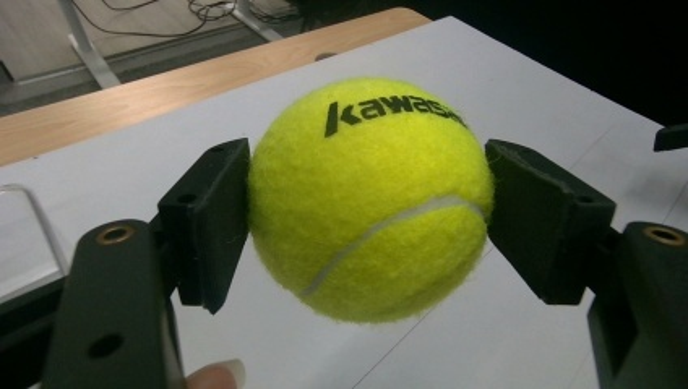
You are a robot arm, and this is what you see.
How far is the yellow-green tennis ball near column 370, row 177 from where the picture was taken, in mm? 66 millimetres
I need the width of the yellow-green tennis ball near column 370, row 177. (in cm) 5.5 centimetres
